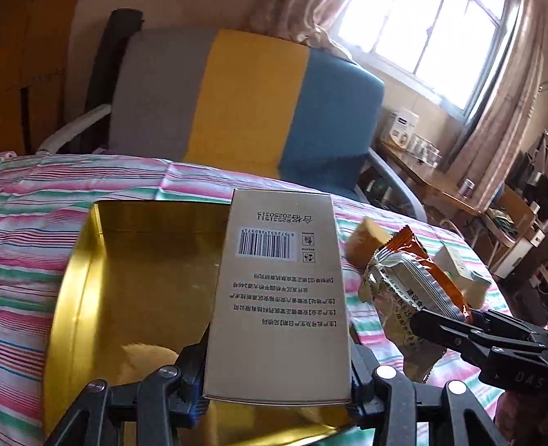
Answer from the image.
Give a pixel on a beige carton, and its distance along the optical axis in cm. 277,298, 9.3 cm
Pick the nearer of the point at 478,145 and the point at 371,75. The point at 371,75
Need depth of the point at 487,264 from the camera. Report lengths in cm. 143.5 cm
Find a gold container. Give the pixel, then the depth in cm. 76,294, 18.7 cm
